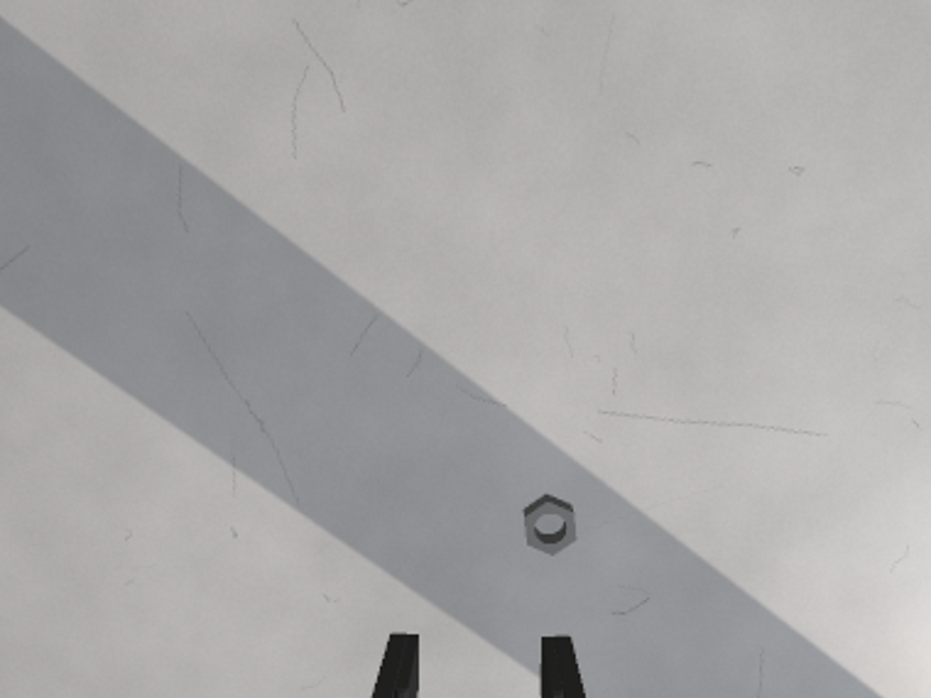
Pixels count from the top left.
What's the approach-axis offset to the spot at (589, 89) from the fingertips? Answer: 5.6 centimetres
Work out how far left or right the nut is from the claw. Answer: 1.8 centimetres to the right
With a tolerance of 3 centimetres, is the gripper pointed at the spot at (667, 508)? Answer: No
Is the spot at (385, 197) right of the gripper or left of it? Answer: Left
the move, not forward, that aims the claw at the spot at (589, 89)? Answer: 2.5 centimetres to the right, then 11.2 centimetres up
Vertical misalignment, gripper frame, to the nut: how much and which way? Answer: 0.2 centimetres up
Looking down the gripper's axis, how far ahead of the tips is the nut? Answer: 5.3 centimetres
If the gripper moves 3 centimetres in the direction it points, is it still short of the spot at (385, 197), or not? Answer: Yes
